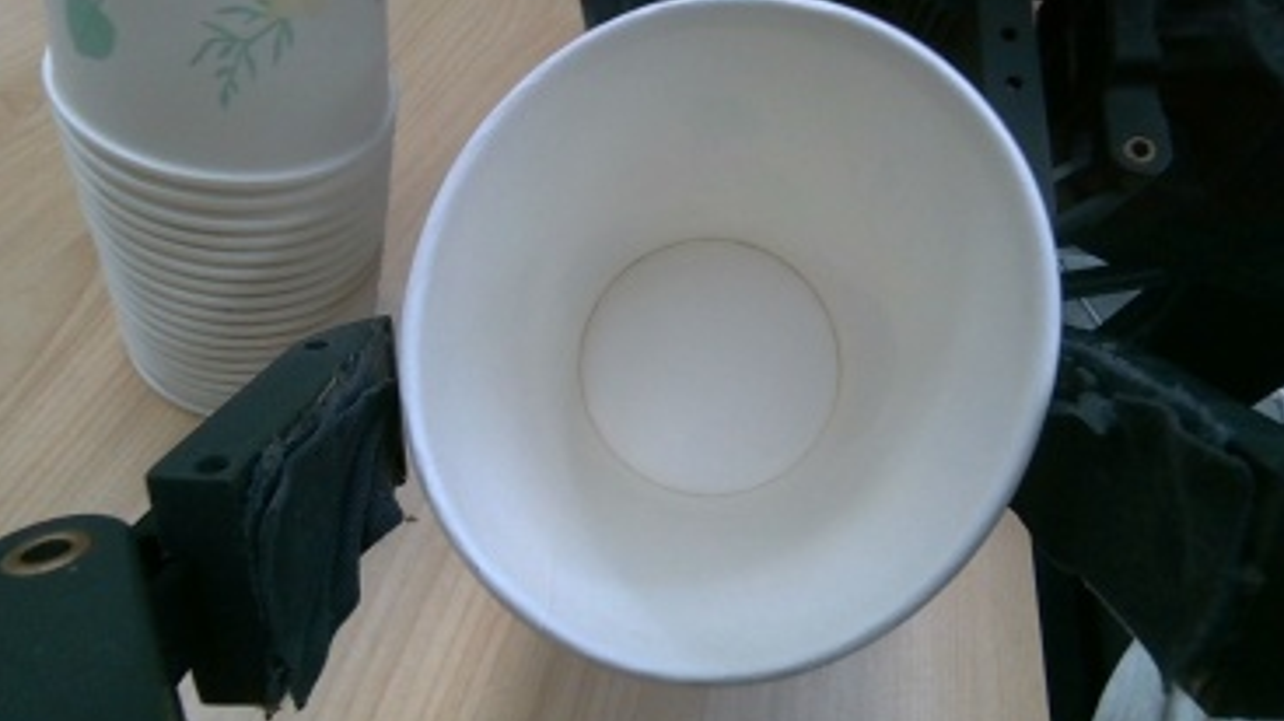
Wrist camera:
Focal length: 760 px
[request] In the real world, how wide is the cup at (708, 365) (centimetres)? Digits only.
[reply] 7
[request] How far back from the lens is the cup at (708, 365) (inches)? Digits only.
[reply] 5
